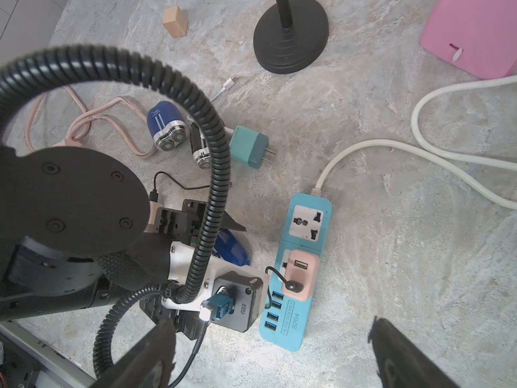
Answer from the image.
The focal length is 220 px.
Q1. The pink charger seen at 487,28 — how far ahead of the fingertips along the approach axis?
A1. 8.6 in

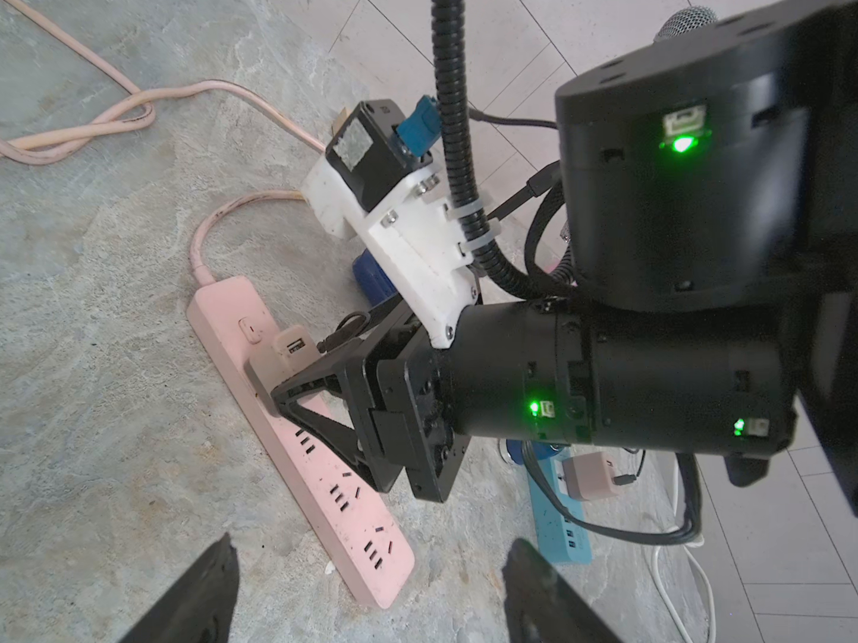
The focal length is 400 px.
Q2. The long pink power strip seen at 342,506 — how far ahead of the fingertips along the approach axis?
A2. 5.2 in

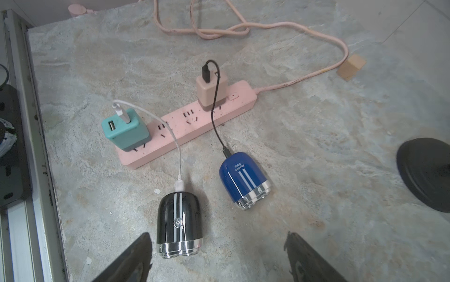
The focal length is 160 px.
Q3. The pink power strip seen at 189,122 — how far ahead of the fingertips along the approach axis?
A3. 6.7 in

